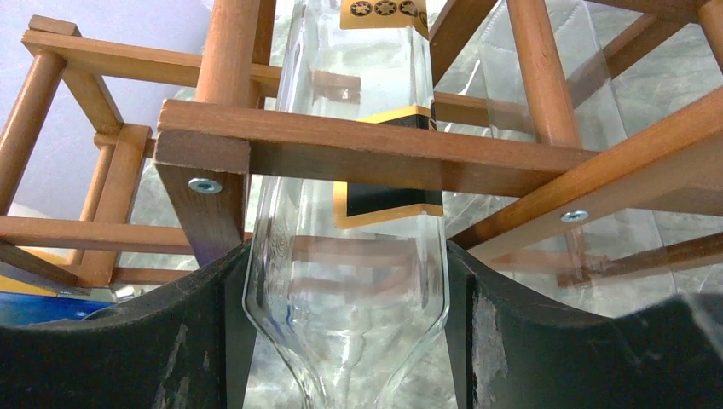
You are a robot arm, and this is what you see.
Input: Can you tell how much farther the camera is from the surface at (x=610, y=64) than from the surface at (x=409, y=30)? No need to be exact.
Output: 6 cm
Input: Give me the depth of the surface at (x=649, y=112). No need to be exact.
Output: 24 cm
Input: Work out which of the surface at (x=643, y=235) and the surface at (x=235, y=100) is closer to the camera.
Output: the surface at (x=235, y=100)
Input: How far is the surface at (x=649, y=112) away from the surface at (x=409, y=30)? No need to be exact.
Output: 19 cm
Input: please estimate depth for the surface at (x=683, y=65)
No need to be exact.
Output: 24 cm
